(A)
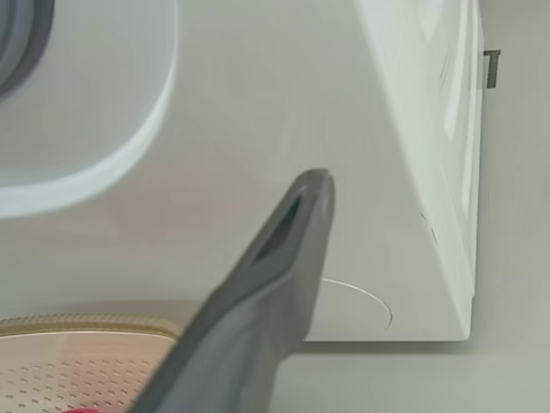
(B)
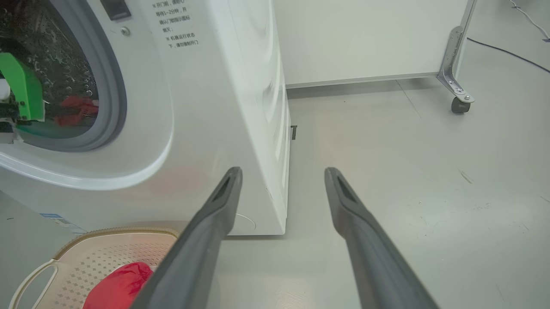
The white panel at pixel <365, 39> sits 665 mm from the camera.
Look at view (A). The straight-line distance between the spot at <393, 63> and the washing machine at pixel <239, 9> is 72 mm.
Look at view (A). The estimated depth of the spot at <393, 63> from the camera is 250 mm.
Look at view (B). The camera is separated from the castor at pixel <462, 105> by 628 mm.
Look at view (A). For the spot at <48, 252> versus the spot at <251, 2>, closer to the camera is the spot at <251, 2>.
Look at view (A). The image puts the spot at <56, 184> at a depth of 387 mm.
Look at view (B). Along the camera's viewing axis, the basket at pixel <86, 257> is 386 mm out.
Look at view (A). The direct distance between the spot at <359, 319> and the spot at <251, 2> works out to 265 mm.
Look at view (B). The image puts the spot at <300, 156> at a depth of 623 mm.
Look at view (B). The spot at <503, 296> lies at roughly 316 mm from the camera.
